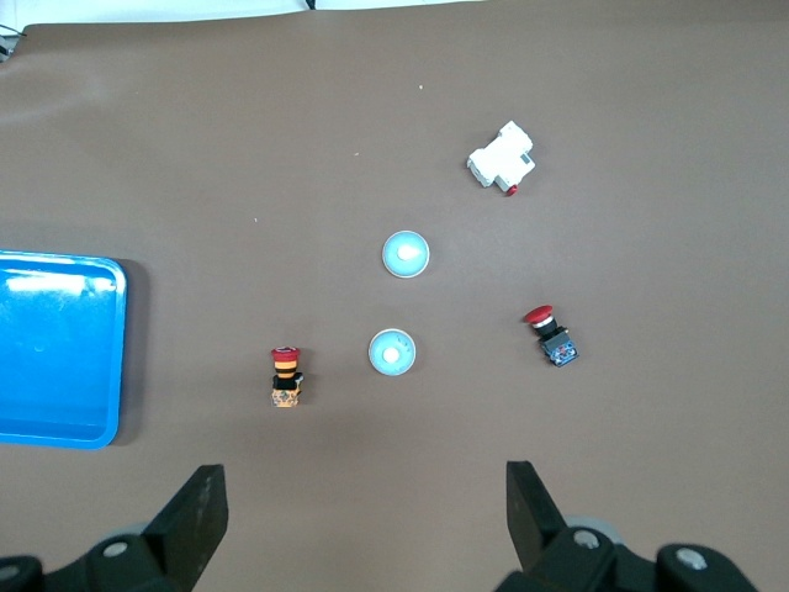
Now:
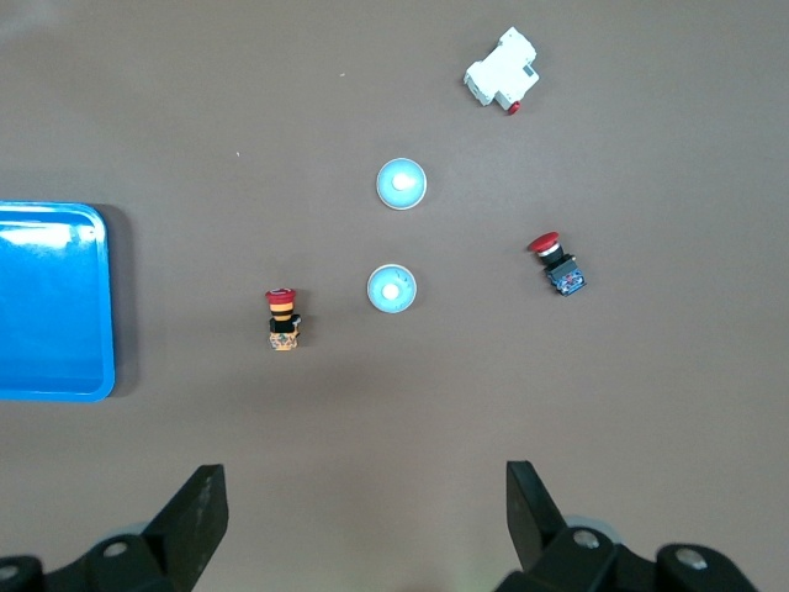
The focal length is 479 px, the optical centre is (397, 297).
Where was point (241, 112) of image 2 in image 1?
[261, 183]
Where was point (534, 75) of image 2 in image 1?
[530, 163]
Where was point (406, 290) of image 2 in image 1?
[405, 354]
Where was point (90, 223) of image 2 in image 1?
[112, 276]
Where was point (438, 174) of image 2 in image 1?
[440, 247]
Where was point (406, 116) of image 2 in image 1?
[413, 193]
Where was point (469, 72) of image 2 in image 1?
[471, 157]
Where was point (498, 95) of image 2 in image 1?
[498, 179]
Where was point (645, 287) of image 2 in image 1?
[635, 362]
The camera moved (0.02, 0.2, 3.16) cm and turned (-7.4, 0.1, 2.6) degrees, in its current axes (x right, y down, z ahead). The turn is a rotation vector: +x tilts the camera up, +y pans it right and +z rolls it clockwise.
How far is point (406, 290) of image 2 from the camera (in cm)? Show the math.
In image 1: (405, 354)
Lens distortion: small
With the camera's turn undone = (405, 354) rotated by (7.4, -0.1, -2.6) degrees = (405, 291)
Disparity in x = 405 - 406 = -1 px, too small to triangulate
Depth by eye ≈ 61.0 cm
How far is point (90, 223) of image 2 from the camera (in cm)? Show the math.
In image 1: (112, 276)
Lens distortion: small
With the camera's turn undone = (112, 276) rotated by (7.4, -0.1, -2.6) degrees = (105, 227)
Disparity in x = 105 - 90 = 15 px
Pixels from centre = 105 - 397 = -292 px
Depth = (focal length * move right - pixels from centre * move ahead) / disparity = (479 * 0.02 - (-292) * 3.16) / 15 = (9.58 - (-922.72)) / 15 = 932.3 / 15 = 62.2 cm
